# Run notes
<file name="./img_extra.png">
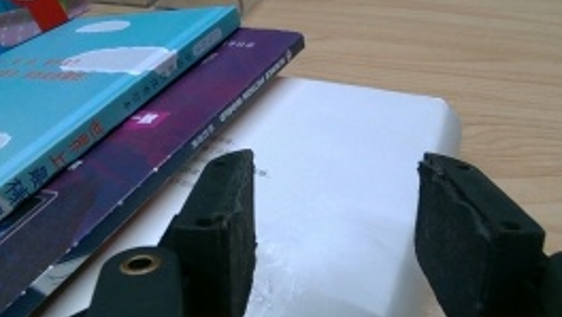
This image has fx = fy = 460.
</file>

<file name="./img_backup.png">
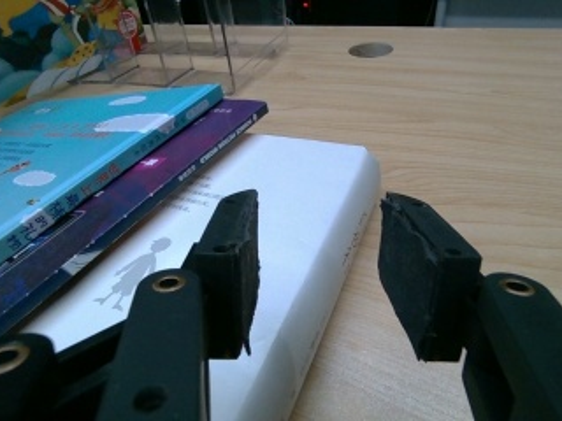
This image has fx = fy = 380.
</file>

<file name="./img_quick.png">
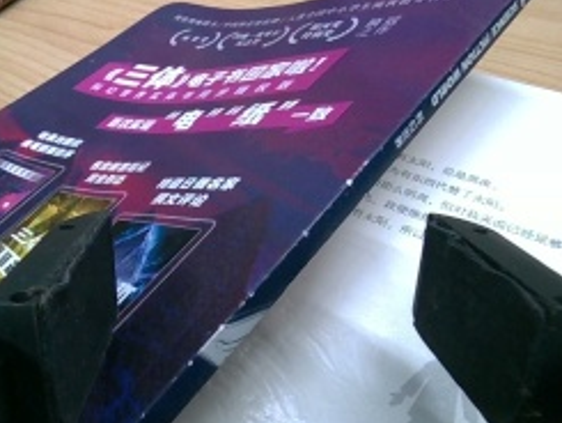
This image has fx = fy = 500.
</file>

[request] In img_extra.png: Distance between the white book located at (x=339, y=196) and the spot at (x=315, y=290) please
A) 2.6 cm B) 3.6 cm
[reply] B
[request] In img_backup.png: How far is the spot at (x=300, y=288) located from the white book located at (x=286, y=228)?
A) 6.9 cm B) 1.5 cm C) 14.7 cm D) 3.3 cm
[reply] D
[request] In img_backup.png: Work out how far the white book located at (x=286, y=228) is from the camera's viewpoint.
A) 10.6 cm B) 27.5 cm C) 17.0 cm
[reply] C
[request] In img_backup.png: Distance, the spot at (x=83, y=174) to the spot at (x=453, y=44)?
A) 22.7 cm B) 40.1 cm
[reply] B
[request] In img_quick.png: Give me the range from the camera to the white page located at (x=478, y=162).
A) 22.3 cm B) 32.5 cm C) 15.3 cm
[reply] C
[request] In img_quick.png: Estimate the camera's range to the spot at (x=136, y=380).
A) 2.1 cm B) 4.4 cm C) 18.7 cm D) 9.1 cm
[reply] D
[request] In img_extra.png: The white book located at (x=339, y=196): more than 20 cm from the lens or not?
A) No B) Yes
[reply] A
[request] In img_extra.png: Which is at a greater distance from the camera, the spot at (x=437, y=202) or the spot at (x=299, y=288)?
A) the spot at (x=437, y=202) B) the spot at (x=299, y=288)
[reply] B
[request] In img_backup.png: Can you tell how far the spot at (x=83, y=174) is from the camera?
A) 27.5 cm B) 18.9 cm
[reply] B
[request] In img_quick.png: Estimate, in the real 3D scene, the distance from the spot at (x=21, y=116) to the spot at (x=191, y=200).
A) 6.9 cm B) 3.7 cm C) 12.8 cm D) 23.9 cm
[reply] C
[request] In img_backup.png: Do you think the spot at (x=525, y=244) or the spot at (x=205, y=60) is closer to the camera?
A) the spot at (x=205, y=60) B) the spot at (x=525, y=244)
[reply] B
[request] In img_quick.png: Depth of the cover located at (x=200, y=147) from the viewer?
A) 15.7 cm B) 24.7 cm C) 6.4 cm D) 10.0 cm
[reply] A
